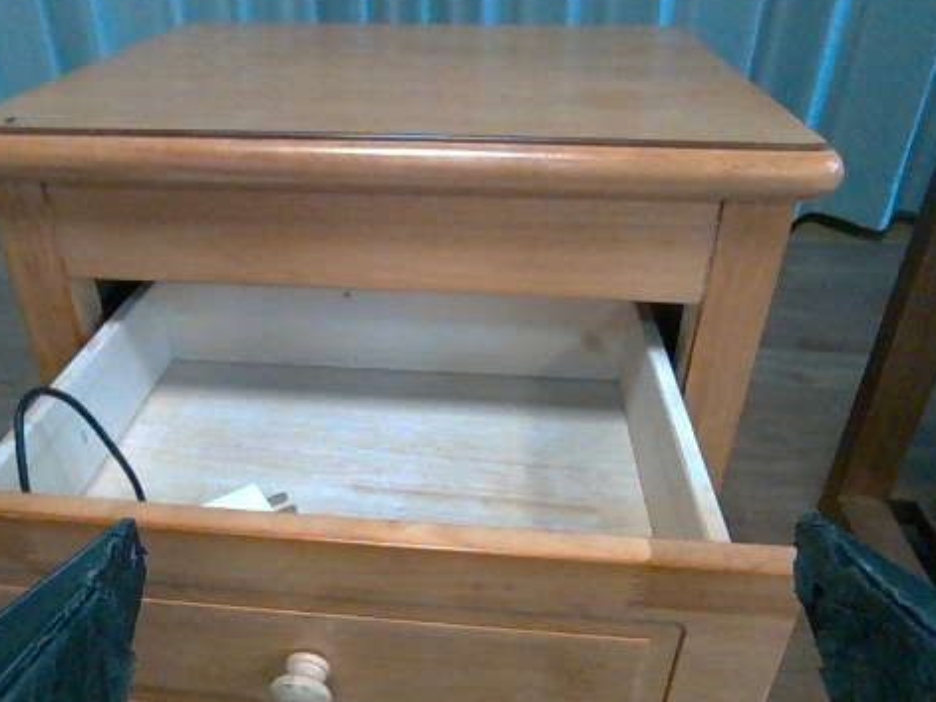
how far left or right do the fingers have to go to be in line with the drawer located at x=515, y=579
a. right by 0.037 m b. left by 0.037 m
a.
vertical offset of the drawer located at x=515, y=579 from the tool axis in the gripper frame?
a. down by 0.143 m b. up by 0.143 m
a.
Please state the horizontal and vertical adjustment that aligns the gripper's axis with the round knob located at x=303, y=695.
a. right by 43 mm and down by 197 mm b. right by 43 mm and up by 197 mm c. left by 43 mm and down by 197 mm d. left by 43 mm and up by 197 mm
c.
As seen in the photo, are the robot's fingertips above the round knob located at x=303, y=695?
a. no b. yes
b.
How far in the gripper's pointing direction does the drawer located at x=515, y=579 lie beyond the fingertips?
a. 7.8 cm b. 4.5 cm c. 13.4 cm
c.
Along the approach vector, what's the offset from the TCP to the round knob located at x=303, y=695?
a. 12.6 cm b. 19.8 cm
a.
